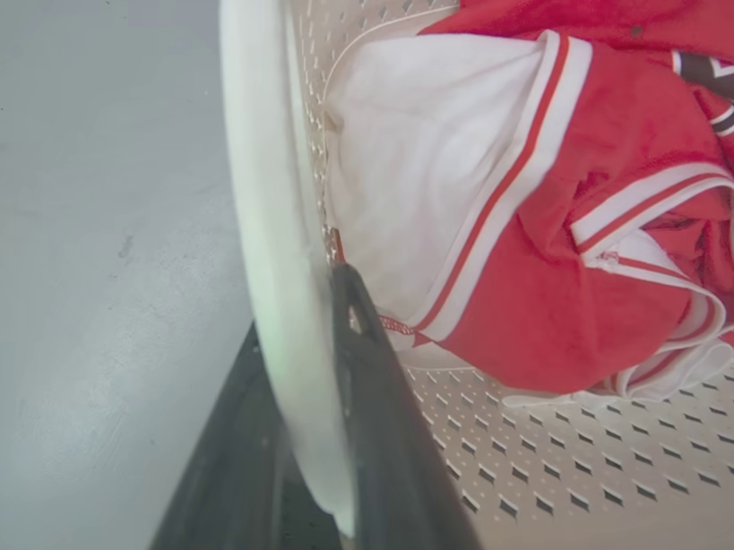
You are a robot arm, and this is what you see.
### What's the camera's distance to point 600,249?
18.6 cm.

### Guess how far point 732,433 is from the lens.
19.6 cm.

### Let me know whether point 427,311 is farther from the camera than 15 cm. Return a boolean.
True

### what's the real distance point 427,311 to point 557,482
8.6 cm.

